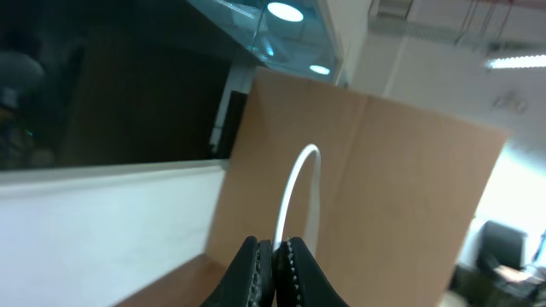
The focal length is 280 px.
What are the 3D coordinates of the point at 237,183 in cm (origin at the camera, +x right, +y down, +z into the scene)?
(-14.2, 11.4, 105.4)

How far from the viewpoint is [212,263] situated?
107.2 cm

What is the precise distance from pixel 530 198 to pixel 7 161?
13.197 ft

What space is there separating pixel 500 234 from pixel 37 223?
381.4cm

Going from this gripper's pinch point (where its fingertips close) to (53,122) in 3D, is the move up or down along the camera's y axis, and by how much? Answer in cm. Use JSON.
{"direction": "up", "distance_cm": 9.2}

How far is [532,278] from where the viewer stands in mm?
2622

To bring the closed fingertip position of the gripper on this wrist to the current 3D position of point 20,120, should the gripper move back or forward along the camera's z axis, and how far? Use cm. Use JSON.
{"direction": "forward", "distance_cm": 36.5}

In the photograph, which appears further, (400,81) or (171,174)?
(400,81)

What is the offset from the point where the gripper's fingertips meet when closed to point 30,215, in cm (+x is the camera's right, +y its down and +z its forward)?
(-42.3, 7.3, 38.0)

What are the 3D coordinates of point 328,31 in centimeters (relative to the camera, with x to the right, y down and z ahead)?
(36.6, -84.7, 190.7)

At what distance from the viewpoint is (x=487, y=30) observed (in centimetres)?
281.3

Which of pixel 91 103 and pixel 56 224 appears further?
pixel 91 103

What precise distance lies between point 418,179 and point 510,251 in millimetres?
3032

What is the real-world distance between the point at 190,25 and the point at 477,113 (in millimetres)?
3360

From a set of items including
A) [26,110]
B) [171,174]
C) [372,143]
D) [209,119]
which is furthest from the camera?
[209,119]

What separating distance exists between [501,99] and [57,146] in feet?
12.427

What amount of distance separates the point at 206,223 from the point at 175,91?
539 mm

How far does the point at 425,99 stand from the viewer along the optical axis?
10.478 feet

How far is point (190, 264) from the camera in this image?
102.3 centimetres

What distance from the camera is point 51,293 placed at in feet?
1.819

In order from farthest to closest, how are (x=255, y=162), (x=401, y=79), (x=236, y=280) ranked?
1. (x=401, y=79)
2. (x=255, y=162)
3. (x=236, y=280)

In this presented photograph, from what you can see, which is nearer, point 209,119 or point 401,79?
point 209,119

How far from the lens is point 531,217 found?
2906 millimetres

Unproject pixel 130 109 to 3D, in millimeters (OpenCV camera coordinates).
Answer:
(-343, -105, 656)

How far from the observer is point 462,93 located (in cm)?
306.5

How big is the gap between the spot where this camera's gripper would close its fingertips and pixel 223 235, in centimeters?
104.5

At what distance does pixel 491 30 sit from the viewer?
280.2 centimetres
